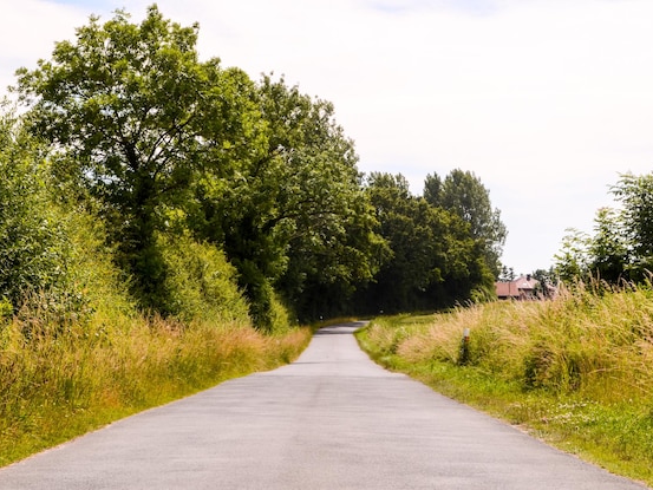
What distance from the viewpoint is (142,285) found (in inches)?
1395

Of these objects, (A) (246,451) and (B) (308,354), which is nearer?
(A) (246,451)

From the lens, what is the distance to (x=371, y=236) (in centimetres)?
7805

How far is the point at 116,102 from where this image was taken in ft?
121

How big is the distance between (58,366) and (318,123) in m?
63.1

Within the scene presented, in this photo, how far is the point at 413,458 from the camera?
34.4 feet

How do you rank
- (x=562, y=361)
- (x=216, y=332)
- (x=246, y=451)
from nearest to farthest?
1. (x=246, y=451)
2. (x=562, y=361)
3. (x=216, y=332)

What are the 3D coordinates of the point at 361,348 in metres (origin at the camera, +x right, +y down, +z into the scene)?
(2.30, 6.75, 59.55)

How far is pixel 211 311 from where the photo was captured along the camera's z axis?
40.0 m

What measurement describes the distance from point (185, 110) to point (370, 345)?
2475 centimetres

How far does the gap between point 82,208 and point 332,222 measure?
29316mm

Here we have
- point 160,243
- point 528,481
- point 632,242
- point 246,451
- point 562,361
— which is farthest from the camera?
point 160,243

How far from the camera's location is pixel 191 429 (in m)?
13.5

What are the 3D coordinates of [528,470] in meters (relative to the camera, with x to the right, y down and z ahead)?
(2.19, 2.44, 9.92)

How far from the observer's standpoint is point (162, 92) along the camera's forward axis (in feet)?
123

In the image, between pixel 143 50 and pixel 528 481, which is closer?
pixel 528 481

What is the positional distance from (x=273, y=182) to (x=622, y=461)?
44.6 meters

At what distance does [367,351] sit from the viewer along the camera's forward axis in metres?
55.6

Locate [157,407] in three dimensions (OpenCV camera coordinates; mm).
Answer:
(-3381, 3263, 18375)

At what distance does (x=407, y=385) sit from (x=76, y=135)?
1986cm

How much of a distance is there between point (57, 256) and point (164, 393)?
4048mm

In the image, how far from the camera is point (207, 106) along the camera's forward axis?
38.7 m

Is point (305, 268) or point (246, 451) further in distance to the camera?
point (305, 268)
